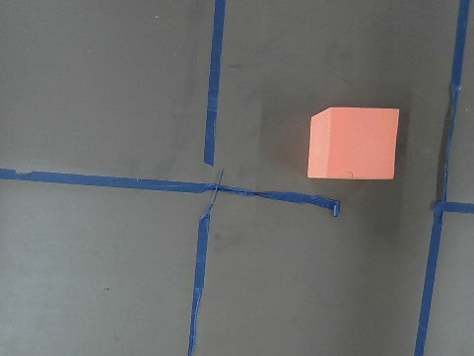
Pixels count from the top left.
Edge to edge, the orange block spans 8 cm.
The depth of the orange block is 39 cm.
